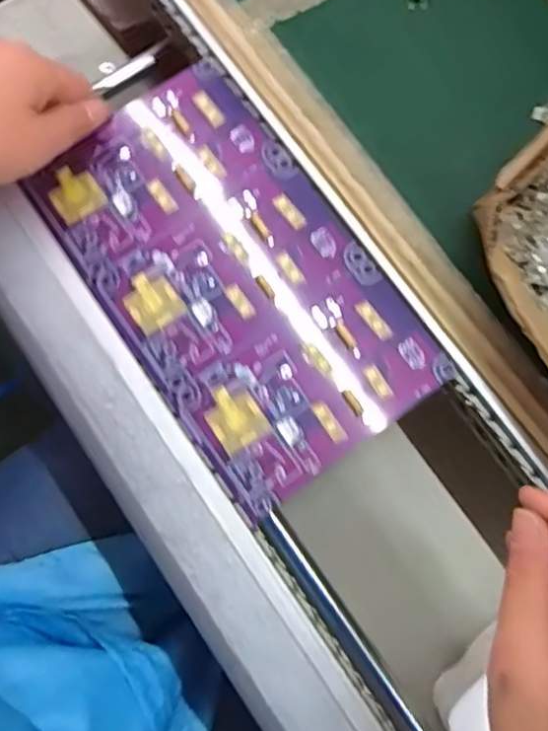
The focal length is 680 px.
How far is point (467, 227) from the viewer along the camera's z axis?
42.3 centimetres

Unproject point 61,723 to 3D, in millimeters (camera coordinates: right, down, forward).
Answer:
(-128, 215, 415)

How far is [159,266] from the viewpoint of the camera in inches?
15.72

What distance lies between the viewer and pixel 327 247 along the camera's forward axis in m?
0.402

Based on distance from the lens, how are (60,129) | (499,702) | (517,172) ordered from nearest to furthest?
(499,702)
(517,172)
(60,129)

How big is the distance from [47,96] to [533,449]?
32.4 centimetres

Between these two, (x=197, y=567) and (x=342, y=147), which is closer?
(x=197, y=567)

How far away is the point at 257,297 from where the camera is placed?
0.395 meters

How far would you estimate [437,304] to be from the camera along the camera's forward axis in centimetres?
38.4

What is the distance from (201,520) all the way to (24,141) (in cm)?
21.7

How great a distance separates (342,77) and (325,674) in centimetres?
34.7

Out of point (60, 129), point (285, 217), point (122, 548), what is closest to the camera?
point (60, 129)

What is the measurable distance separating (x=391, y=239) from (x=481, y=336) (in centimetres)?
7.5

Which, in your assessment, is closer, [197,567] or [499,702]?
[499,702]

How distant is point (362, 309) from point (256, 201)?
9.2cm

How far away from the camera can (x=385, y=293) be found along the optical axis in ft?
1.304

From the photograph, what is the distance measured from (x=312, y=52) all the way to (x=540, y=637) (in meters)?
0.350

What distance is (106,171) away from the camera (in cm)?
41.1

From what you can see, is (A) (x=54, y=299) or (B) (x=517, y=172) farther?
(A) (x=54, y=299)

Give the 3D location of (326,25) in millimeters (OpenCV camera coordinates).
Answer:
(34, -216, 424)

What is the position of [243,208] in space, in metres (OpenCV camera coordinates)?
(-0.018, -0.095, 0.407)

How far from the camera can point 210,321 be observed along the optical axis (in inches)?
15.37

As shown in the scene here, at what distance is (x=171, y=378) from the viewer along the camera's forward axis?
0.384m
